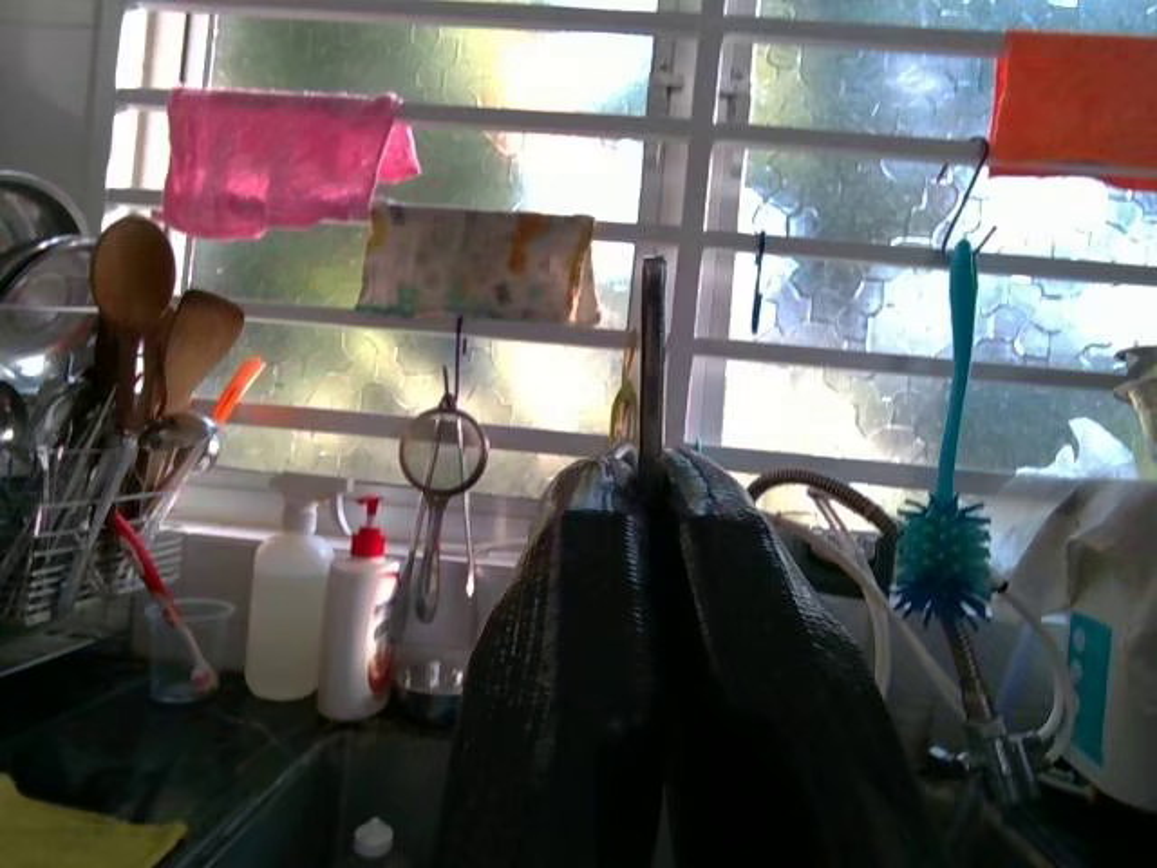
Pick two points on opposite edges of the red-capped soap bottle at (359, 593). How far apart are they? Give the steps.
Actual size ≈ 18.3 cm
Opposite edges: (351, 719), (367, 496)
Size in pixels = √((367 - 351)² + (719 - 496)²) = 224 px
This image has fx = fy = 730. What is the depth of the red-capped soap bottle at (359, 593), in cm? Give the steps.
Distance from the camera = focal length · actual size / size in pixels = 730 · 18.3 / 224 = 59.6 cm
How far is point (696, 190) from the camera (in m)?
0.679
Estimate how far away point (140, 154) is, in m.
0.705
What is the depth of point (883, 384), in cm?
69.2
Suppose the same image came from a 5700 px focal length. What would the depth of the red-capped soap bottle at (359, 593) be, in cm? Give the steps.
Distance from the camera = focal length · actual size / size in pixels = 5700 · 18.3 / 224 = 465.7 cm
